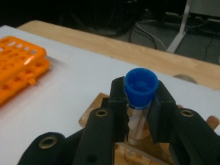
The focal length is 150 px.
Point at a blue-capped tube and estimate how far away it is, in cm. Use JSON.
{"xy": [140, 84], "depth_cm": 8.8}
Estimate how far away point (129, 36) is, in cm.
162.8
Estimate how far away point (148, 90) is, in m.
0.086
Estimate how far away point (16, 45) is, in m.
0.291
